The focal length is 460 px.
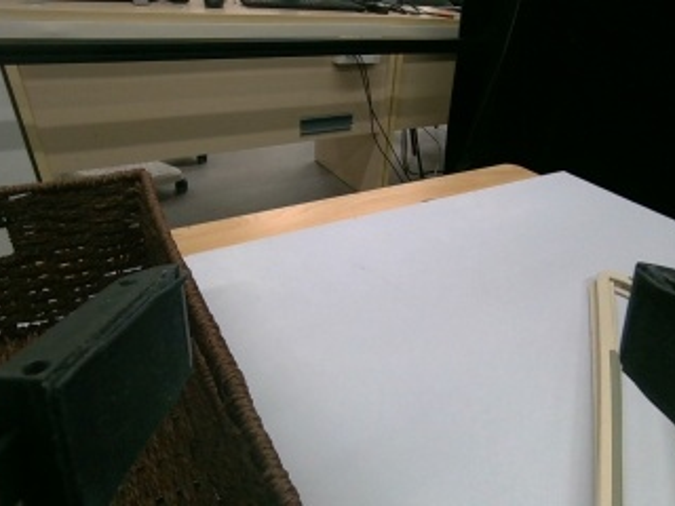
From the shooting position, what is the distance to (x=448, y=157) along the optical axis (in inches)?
66.07

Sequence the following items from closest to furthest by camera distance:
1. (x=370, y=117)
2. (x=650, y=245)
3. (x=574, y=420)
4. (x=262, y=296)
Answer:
(x=574, y=420)
(x=262, y=296)
(x=650, y=245)
(x=370, y=117)

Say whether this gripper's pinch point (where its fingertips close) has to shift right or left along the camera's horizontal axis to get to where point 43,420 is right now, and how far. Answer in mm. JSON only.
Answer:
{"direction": "left", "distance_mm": 50}

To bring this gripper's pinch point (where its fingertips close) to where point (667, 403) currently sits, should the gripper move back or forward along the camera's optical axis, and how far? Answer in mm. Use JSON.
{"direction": "back", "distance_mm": 33}

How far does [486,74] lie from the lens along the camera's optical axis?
1435 millimetres

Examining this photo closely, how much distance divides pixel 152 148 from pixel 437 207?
1125 millimetres

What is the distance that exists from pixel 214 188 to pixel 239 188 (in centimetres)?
10.7

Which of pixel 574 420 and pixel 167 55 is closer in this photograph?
pixel 574 420

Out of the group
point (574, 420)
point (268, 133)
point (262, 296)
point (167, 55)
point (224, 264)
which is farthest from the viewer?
point (268, 133)

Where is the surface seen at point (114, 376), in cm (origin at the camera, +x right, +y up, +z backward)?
(-3.3, -1.8, -6.9)

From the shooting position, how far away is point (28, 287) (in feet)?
1.127

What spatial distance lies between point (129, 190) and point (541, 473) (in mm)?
341

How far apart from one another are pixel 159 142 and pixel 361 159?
83.6cm

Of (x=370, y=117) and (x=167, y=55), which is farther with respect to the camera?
(x=370, y=117)

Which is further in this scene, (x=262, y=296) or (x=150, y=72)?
(x=150, y=72)

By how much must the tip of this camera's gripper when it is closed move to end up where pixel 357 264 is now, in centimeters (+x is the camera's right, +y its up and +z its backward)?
(0.6, -0.4, -35.3)

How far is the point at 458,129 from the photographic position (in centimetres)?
159.7

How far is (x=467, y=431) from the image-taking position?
0.987 ft

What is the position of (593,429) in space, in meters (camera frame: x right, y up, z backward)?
(0.176, -0.121, -0.305)

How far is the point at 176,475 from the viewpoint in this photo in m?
0.266

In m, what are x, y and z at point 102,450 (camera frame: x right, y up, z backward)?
(-0.033, -0.028, -0.066)

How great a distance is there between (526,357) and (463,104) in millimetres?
1355

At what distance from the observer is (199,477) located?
10.40 inches

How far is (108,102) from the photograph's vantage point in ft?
4.303

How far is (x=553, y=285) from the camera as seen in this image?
1.472ft

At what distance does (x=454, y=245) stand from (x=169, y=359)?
452 millimetres

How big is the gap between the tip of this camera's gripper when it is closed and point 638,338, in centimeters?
5.2
